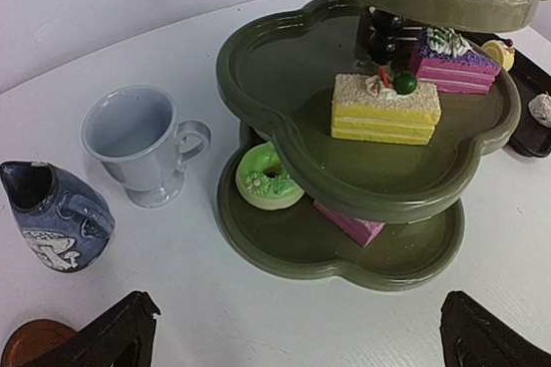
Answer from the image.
1. If a robot asked for the item further left, in the camera's view, chose wrongly, which did it take, the white cup or the yellow cake at (385, 117)?
The yellow cake
2. With pixel rows counted downward from the top edge, which has the smaller row number, the white cup or the purple-pink cake at (443, 61)?
The purple-pink cake
3. Picture this frame reflected across its horizontal center line. On which side of the purple-pink cake at (443, 61), right or left, does the white cup land?
Left
4. In a Cartesian frame with y pointing up over the image, would subtracting the y of the yellow cake at (385, 117) from the y of the purple-pink cake at (443, 61) give a negative or positive number?
Positive
5. In the OpenGL convention, where the camera looks down the negative z axis, which object has the more negative z value, the white cup or the yellow cake at (385, 117)?
The white cup
6. With only the camera's flash as light, would the white cup receive more flash light than the yellow cake at (385, 117)?
No
